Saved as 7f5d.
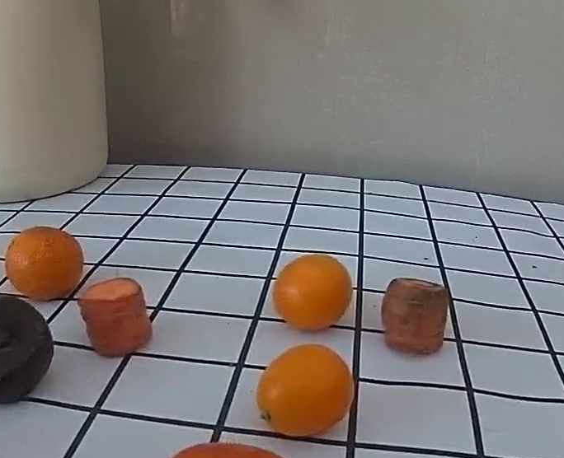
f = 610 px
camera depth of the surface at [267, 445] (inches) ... 8
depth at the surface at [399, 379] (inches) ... 9
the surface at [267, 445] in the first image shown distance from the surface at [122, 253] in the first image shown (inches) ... 7
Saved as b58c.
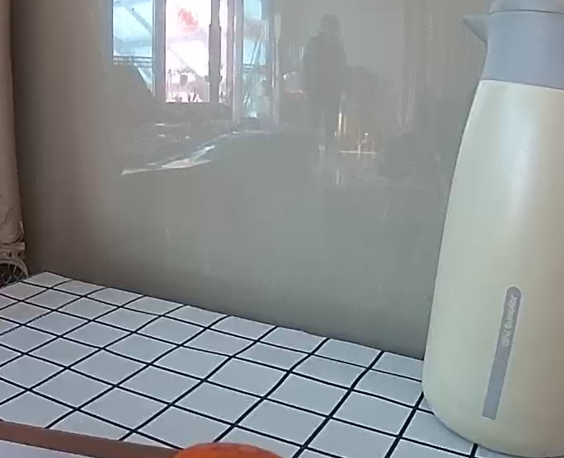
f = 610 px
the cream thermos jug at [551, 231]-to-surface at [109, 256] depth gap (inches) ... 13
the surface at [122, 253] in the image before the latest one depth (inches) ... 14
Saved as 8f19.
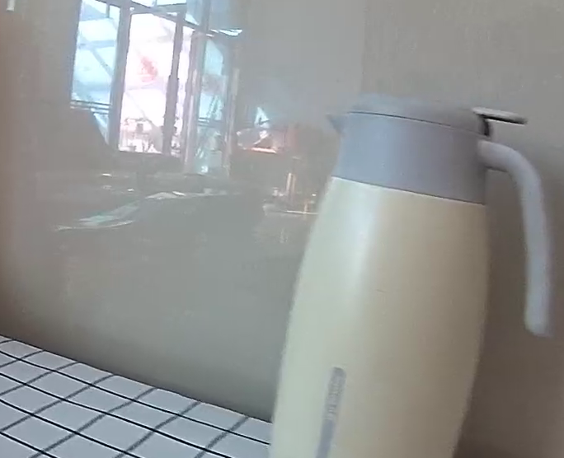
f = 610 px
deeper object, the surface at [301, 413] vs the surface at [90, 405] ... surface at [90, 405]
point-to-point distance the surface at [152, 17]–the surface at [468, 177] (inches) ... 14
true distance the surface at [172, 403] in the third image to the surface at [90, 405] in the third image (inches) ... 3
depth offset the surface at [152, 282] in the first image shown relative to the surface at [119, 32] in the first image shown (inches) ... -8
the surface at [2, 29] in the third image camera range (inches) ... 25
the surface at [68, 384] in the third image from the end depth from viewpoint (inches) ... 9
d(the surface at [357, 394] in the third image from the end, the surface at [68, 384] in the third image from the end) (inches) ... 4
